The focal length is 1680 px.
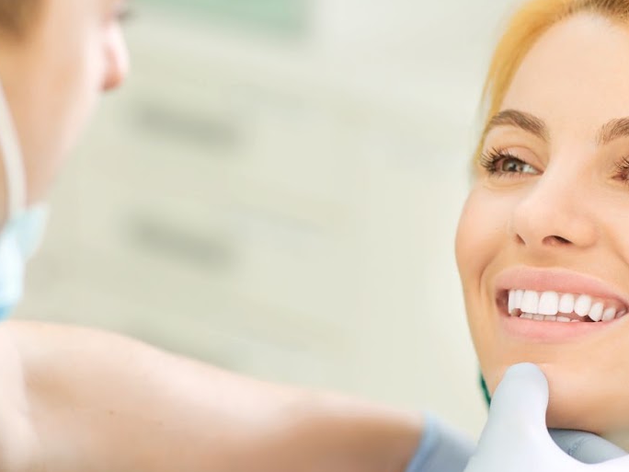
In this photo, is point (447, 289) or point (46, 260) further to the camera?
point (46, 260)

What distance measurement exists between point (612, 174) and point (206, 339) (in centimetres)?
208

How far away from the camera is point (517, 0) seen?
1.63 m

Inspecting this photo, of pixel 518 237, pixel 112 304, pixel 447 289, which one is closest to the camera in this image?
pixel 518 237

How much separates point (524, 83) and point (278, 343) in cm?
188

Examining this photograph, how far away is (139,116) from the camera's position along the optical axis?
3393 millimetres

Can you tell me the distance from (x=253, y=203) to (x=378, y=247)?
1.01ft

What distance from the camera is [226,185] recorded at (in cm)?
329

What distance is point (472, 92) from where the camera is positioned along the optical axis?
299cm

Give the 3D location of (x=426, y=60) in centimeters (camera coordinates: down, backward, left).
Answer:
(-33, -322, -21)

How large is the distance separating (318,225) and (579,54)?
68.7 inches

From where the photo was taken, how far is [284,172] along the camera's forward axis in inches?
125

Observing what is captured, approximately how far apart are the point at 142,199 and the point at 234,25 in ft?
1.33

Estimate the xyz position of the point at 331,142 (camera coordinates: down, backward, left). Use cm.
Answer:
(-17, -310, -3)

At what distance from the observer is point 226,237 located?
3.32 meters

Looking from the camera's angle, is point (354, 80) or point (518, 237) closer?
point (518, 237)

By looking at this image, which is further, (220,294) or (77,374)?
(220,294)

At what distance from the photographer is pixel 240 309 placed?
3.36m

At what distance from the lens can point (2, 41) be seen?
3.07ft

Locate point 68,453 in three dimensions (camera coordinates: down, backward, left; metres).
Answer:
(0.19, -1.49, 0.22)

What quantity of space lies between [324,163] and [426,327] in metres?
0.36

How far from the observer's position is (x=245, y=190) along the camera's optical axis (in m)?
3.26

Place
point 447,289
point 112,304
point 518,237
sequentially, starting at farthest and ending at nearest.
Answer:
1. point 112,304
2. point 447,289
3. point 518,237
